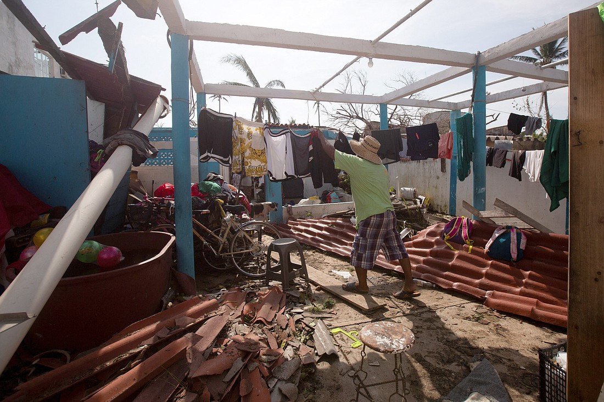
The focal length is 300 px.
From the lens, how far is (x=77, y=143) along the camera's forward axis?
4523 millimetres

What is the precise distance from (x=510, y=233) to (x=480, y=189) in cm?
239

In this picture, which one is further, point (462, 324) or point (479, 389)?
point (462, 324)

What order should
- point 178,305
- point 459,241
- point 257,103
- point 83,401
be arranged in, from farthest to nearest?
point 257,103
point 459,241
point 178,305
point 83,401

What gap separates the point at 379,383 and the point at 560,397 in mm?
1366

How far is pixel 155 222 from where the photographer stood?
565 centimetres

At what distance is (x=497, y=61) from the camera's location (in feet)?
21.4

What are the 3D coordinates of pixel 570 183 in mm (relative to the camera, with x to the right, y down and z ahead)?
(1548, -98, 1711)

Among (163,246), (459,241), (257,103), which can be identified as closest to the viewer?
(163,246)

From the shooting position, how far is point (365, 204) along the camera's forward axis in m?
4.37

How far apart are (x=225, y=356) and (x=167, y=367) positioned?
19.5 inches

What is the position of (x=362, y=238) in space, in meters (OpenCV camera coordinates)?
(0.90, 0.56, 4.44)

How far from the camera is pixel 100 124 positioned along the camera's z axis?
595cm

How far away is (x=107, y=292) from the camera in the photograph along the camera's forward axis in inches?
116

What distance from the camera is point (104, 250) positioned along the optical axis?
3.34m

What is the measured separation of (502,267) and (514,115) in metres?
5.68

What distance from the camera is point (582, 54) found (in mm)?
1693

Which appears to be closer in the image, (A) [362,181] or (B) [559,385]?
(B) [559,385]

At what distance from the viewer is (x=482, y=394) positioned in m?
2.45

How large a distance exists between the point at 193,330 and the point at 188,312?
0.29 m

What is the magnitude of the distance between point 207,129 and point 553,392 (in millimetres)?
5605

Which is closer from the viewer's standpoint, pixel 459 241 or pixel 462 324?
pixel 462 324

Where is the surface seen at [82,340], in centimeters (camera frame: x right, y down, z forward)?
(-214, 137, 290)
